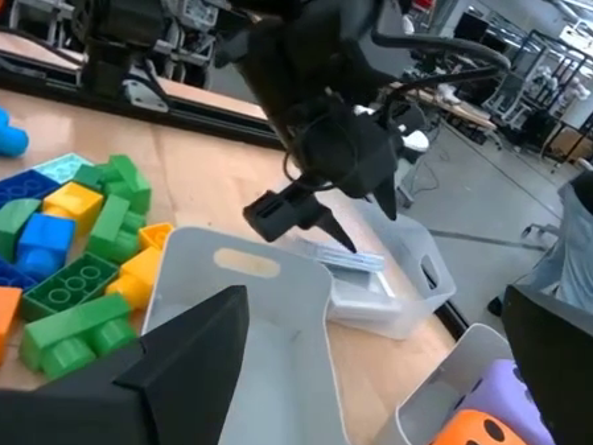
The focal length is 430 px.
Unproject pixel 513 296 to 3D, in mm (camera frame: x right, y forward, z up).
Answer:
(51, 97, -17)

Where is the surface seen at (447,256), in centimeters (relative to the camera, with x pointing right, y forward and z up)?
(97.4, 268.1, -22.1)

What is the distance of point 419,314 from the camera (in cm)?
43.6

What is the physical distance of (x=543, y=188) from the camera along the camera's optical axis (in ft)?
14.789

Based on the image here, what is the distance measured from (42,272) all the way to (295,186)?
0.649ft

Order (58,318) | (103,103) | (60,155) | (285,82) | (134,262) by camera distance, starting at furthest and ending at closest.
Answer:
(103,103) > (60,155) > (134,262) > (285,82) > (58,318)

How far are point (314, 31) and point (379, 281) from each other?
11.76 inches

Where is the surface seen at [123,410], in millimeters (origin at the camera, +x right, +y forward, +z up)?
(-22, 57, -24)

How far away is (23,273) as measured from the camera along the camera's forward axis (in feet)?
1.032

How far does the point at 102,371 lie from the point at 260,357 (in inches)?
12.20

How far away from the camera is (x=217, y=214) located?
509 millimetres

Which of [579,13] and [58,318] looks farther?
[579,13]

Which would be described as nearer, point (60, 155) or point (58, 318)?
point (58, 318)

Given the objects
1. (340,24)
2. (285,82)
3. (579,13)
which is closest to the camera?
(340,24)

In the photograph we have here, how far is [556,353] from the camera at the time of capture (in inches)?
3.10

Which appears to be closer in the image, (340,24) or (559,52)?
(340,24)

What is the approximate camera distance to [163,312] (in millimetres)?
362

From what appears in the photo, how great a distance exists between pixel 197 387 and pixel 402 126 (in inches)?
13.01

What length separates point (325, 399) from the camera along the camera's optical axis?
299 mm

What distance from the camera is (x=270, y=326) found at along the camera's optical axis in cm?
39.4

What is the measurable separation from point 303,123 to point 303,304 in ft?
0.531

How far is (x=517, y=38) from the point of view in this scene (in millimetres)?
4632

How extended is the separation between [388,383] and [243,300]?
340mm
